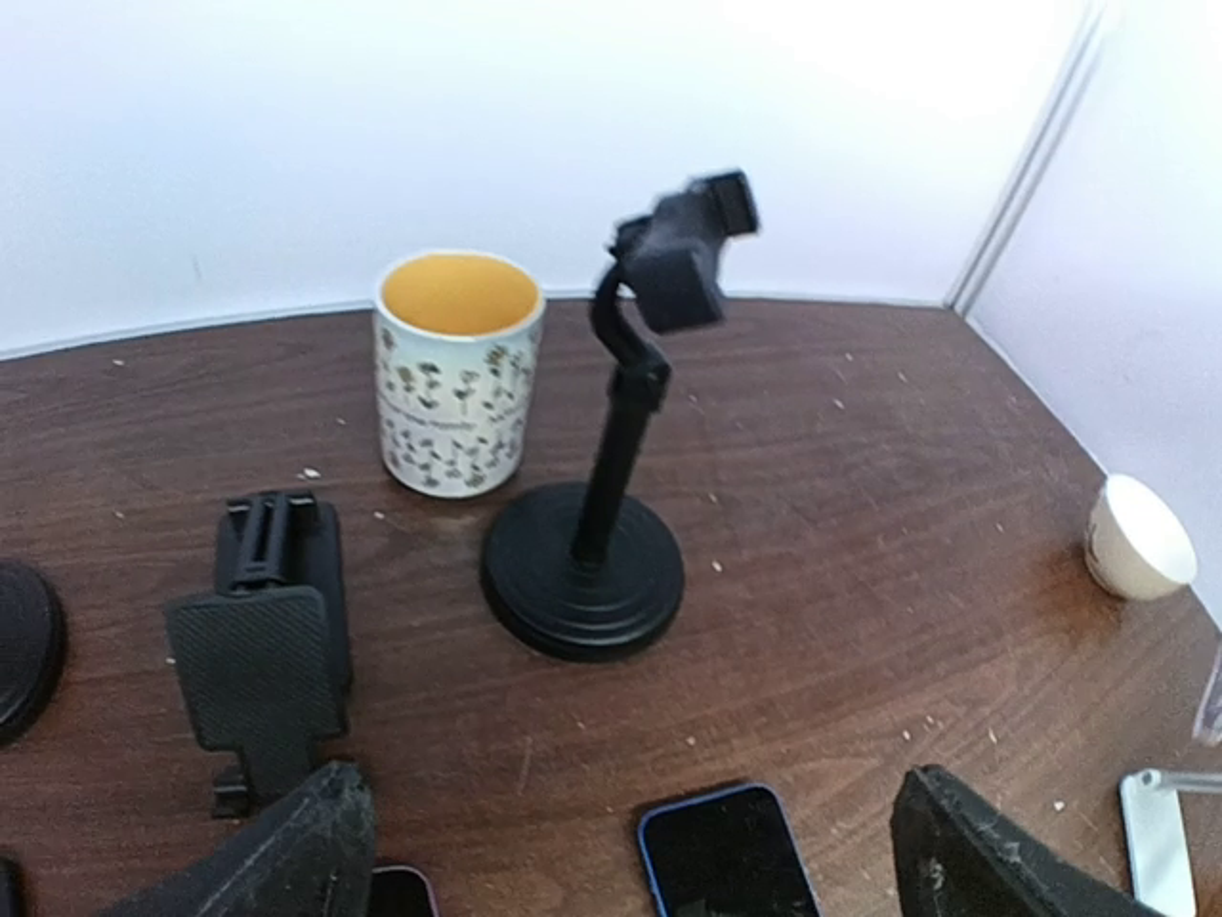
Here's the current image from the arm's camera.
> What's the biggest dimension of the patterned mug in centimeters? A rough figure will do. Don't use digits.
fourteen centimetres
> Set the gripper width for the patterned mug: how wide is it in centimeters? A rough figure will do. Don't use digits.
eight centimetres
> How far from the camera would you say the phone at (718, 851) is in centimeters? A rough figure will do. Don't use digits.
twenty-six centimetres
